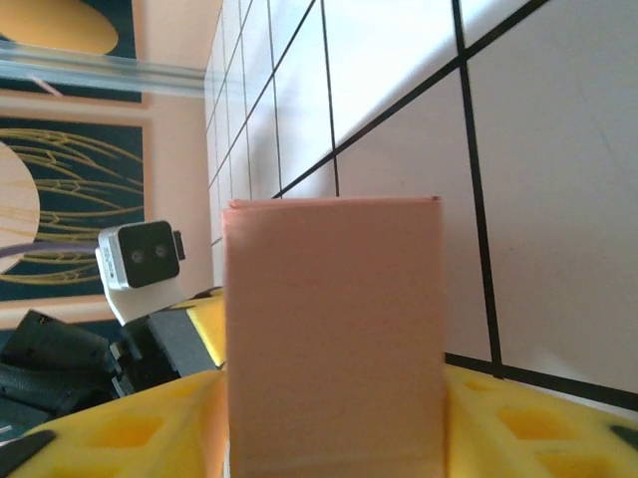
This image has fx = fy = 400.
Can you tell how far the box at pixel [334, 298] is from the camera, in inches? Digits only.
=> 3.1
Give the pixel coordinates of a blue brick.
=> Not in view.
